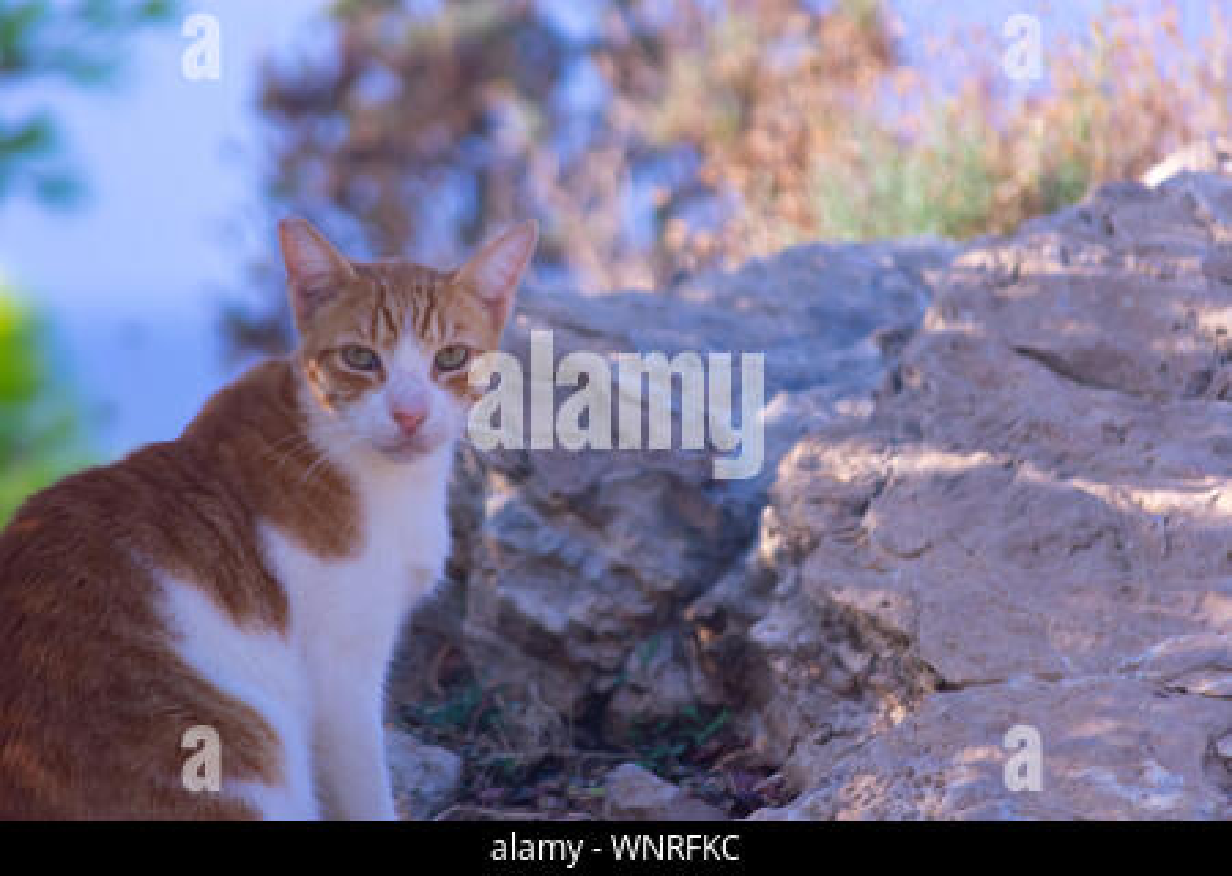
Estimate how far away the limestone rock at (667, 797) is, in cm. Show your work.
Edges: (601, 810), (726, 815)
Real size ≈ 28.4 cm
Apparent size = √((726 - 601)² + (815 - 810)²) = 125 px
Focal length ≈ 1310 px
Depth = focal length × real size / apparent size = 1310 × 28.4 / 125 = 297.6 cm
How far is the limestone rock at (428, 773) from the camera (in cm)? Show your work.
Edges: (406, 732), (406, 819)
Real size ≈ 22.7 cm
Apparent size = 819 - 732 = 87 px
Depth = focal length × real size / apparent size = 1310 × 22.7 / 87 = 341.8 cm
